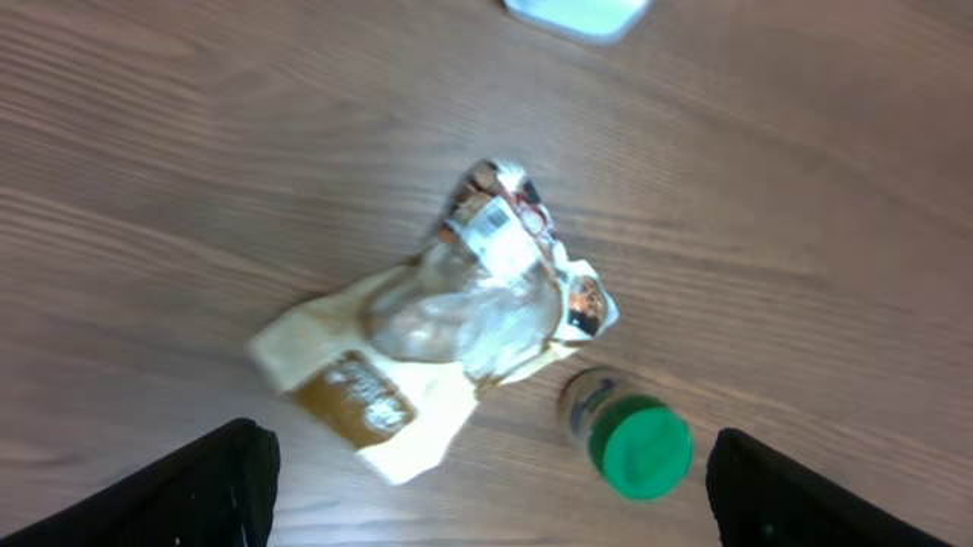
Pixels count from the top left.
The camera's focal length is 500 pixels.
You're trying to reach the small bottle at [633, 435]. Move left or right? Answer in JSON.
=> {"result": "right"}
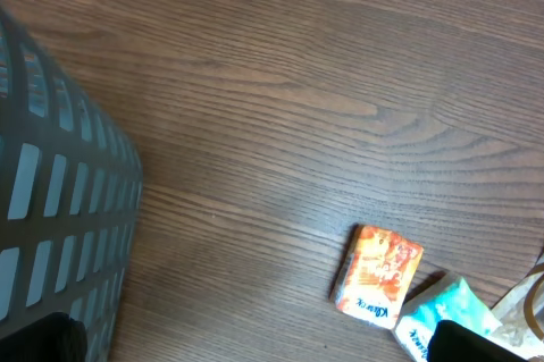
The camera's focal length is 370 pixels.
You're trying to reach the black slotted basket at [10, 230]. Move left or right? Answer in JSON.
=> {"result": "left"}
